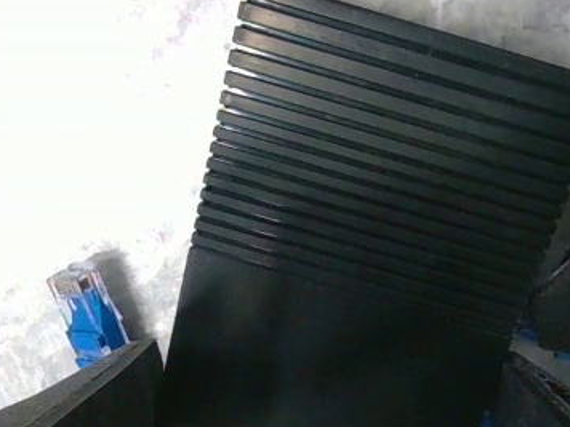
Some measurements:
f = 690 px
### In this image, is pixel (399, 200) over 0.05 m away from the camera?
yep

